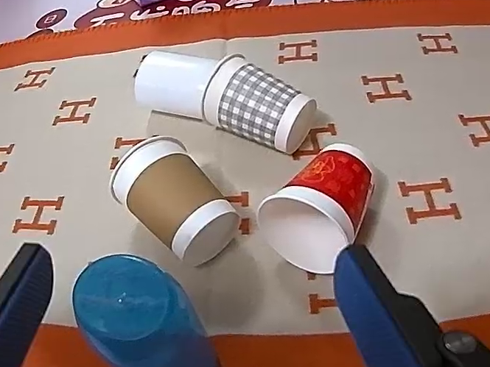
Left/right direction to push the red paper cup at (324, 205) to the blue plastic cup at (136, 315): left.
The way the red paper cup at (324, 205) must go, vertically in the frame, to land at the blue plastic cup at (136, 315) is down.
